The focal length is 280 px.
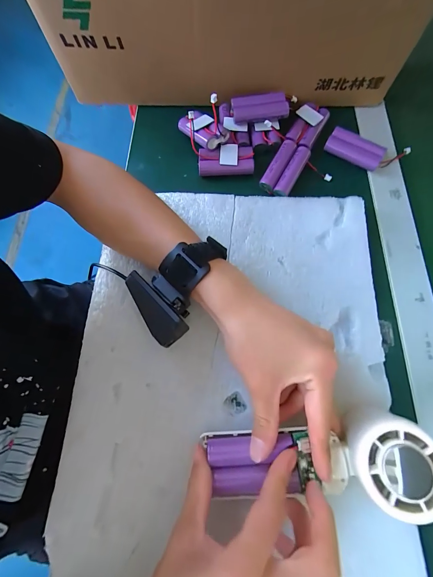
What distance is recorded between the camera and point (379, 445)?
0.704ft

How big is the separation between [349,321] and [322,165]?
0.189 metres

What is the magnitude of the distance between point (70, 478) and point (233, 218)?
0.271m

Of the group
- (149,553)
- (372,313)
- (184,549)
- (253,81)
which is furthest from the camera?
(253,81)

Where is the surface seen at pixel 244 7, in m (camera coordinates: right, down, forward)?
(0.031, -0.312, 0.266)

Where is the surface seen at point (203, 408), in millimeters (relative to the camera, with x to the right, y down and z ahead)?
(-12, 100, 266)

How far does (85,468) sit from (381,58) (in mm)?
623

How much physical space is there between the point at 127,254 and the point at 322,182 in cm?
24.7

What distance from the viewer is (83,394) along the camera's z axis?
0.262 meters

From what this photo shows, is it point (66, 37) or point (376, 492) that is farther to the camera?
point (66, 37)

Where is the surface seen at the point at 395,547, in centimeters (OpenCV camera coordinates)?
(13.1, 18.5, 24.7)

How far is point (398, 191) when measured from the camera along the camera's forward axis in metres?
0.326

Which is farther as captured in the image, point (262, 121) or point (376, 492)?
point (262, 121)

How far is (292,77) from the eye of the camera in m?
0.438

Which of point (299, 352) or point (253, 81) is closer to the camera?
point (299, 352)

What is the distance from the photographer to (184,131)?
33.1 cm

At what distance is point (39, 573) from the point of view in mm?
976

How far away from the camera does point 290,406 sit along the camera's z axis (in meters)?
0.256

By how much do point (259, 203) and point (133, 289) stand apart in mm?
167

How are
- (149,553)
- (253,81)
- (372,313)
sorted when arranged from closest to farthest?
1. (149,553)
2. (372,313)
3. (253,81)

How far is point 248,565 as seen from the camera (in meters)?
0.181

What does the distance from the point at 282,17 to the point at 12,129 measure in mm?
317

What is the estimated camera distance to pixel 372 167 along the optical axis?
328 mm
